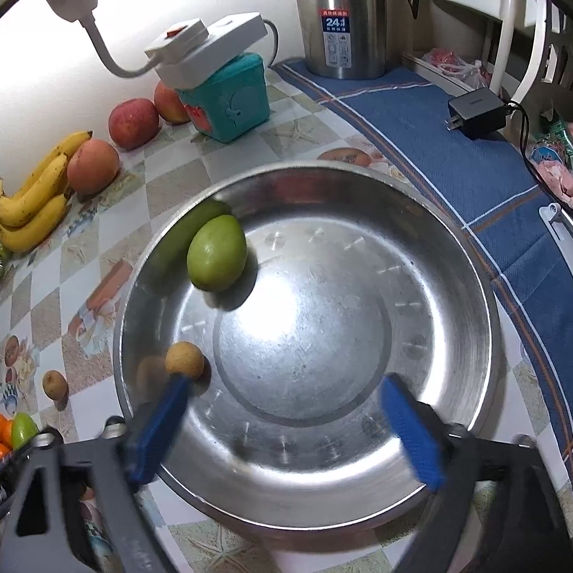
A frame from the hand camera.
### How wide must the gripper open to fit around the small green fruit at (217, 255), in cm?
3.8 centimetres

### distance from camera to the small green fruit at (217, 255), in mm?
158 millimetres

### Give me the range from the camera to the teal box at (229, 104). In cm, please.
20.4 centimetres

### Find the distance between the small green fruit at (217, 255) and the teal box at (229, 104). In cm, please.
16.8 centimetres

